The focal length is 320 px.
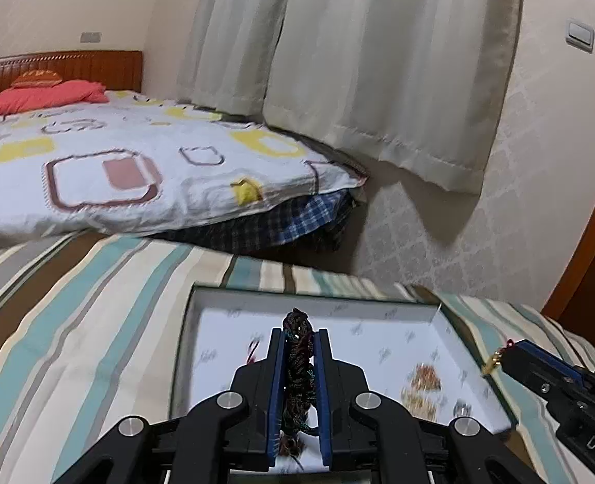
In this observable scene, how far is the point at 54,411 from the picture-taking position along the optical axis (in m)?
0.181

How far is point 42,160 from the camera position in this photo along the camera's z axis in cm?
53.1

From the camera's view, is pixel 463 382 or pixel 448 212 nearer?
pixel 463 382

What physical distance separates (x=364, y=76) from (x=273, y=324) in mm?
797

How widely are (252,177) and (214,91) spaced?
2.517 feet

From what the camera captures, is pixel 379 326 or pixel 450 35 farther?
pixel 450 35

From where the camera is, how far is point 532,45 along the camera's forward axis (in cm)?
57.7

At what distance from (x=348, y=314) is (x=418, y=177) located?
0.689 metres

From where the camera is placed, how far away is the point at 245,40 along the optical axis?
1097mm

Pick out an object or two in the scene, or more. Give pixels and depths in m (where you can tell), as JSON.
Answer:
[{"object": "patterned quilt", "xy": [83, 170], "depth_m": 0.552}, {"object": "striped cloth", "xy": [42, 367], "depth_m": 0.211}, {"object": "shallow white box", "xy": [218, 310], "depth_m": 0.353}, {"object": "dark beaded string", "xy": [298, 377]}]

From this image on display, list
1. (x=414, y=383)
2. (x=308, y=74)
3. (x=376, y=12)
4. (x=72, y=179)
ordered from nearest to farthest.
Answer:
1. (x=414, y=383)
2. (x=72, y=179)
3. (x=376, y=12)
4. (x=308, y=74)

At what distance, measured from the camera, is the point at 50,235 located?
0.416m

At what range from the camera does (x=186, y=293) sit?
0.367m

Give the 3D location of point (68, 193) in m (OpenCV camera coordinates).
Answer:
(-0.432, -0.098, 0.484)

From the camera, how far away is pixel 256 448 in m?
0.058

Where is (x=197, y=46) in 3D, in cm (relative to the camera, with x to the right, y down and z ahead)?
(-51.9, -102.3, 137.3)

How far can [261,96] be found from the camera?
1.235 meters

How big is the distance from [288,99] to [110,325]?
3.399ft
